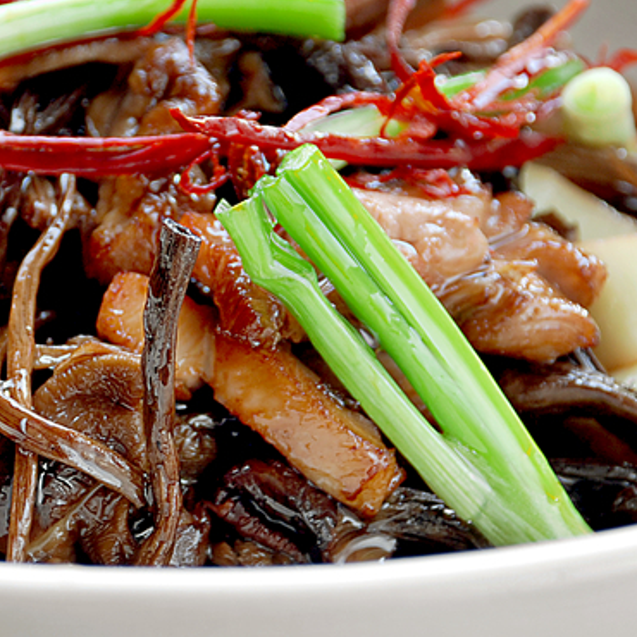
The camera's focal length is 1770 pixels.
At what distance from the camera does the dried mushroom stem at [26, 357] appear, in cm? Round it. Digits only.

19

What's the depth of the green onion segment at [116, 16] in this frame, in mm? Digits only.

219

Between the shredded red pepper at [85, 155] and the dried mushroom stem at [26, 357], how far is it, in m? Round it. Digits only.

0.03

